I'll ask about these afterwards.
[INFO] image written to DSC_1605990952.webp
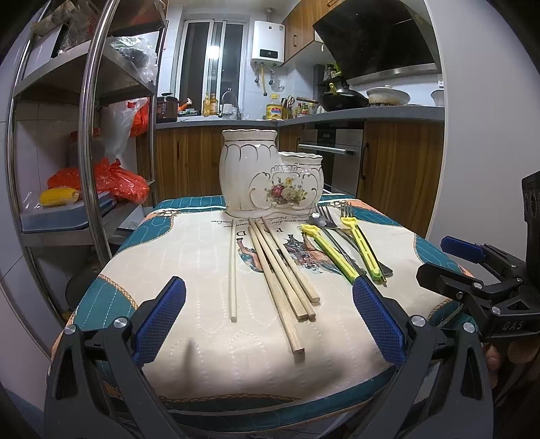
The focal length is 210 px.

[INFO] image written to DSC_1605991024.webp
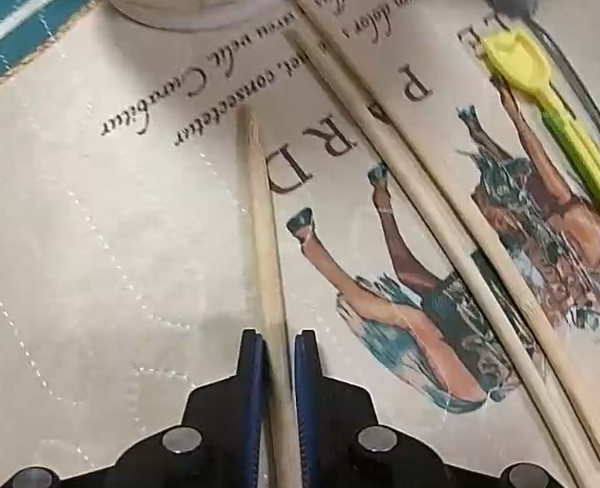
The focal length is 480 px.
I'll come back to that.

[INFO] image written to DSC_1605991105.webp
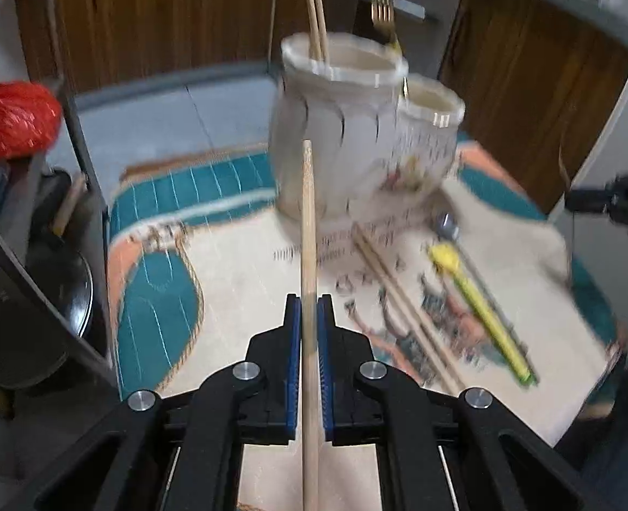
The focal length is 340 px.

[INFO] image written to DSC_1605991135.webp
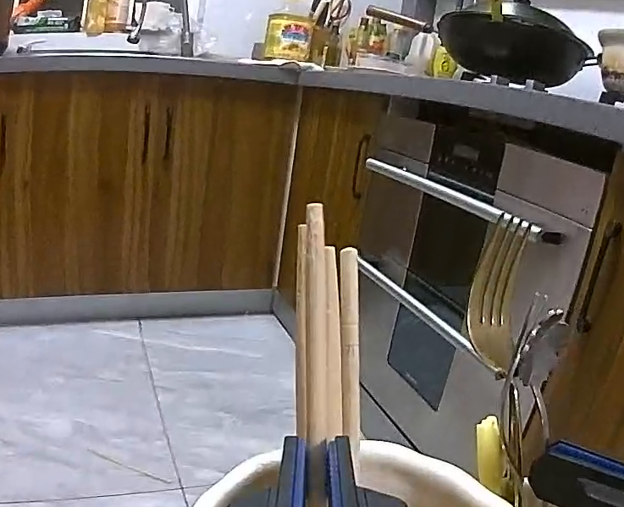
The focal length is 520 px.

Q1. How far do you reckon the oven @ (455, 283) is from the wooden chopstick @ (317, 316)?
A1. Roughly 762 mm

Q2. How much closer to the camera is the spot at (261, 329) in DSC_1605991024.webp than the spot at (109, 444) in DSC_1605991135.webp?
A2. 870 mm

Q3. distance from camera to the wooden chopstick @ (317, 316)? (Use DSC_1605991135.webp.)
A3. Roughly 148 mm

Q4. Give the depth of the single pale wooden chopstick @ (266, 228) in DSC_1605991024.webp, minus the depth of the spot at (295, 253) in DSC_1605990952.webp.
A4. -91 mm

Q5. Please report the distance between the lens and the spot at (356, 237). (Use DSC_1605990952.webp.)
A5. Roughly 241 mm

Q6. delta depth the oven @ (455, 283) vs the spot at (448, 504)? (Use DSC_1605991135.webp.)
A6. Roughly 747 mm

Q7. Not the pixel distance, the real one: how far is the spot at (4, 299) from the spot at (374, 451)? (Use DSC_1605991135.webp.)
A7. Roughly 1528 mm

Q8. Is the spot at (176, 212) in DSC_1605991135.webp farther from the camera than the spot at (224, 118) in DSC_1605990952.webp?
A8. No

